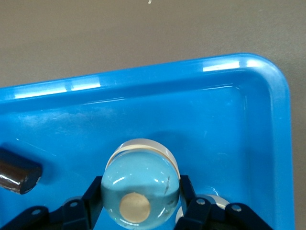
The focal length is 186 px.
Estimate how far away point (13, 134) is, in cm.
20.4
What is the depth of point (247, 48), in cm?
16.6
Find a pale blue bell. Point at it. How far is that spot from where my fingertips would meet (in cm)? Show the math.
Where the fingertips would meet: pixel (141, 183), depth ≈ 16.4 cm
Pale blue bell: pixel (140, 180), depth ≈ 12.1 cm
Ahead = object depth - fingertip depth = 12.1 - 16.4 = -4.3 cm
Right of the fingertips ≈ 0.2 cm
Down from the fingertips ≈ -1.7 cm
Total distance = √(ahead² + right² + down²) = √((-4.3)² + 0.2² + (-1.7)²) = 4.6 cm
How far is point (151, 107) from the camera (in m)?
0.181
